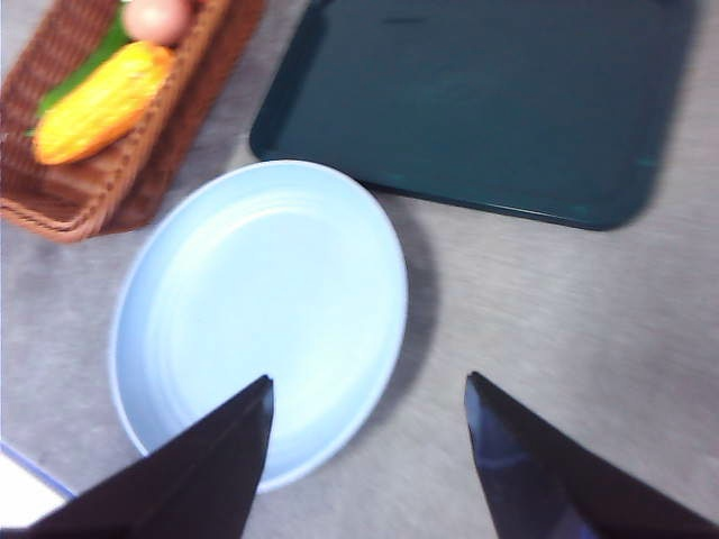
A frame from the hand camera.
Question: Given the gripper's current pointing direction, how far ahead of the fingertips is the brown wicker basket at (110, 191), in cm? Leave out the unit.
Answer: 21.9

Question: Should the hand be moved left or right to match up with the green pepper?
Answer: left

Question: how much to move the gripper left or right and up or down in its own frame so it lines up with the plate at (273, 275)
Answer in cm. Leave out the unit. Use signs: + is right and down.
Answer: -6.3, 5.3

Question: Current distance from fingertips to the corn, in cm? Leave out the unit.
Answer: 36.6

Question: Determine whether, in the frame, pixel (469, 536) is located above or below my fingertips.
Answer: below

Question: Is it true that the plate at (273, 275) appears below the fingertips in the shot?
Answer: no

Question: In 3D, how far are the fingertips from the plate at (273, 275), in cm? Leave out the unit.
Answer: 22.1

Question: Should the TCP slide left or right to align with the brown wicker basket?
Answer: left

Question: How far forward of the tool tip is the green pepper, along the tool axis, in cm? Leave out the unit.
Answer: 37.5

